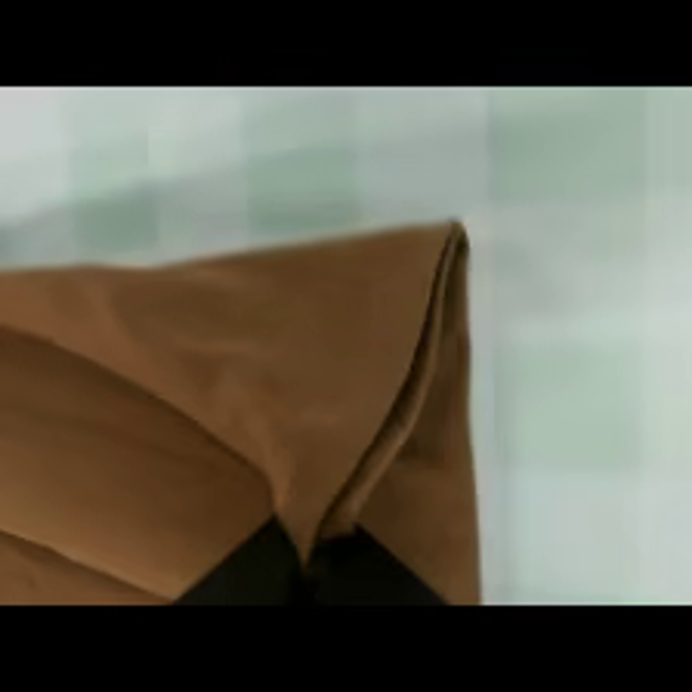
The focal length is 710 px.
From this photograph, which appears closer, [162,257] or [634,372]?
[634,372]

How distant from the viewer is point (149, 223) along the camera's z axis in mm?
261

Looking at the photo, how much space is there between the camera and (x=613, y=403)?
200 mm

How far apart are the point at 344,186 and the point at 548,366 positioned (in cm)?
8.3

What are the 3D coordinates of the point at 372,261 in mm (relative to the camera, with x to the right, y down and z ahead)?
(22, -38, 217)

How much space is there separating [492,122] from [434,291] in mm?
49

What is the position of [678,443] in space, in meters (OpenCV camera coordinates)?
(0.104, 0.016, 0.195)

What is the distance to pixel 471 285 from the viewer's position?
21.1cm

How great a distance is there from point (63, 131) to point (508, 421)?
0.641 ft

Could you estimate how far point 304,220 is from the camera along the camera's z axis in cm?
23.2

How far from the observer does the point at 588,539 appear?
21.3cm

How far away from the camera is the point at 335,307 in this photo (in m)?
0.216

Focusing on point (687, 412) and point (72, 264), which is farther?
point (72, 264)

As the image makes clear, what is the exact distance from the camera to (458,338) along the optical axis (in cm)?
21.3

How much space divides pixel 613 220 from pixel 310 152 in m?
0.093

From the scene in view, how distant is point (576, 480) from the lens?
0.210 metres

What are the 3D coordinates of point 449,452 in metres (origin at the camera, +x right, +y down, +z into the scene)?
(0.045, 0.021, 0.215)

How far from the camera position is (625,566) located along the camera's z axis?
0.210 metres

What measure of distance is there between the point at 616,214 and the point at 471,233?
0.039 metres

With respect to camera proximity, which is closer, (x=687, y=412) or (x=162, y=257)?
(x=687, y=412)

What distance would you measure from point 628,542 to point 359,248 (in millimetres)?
118
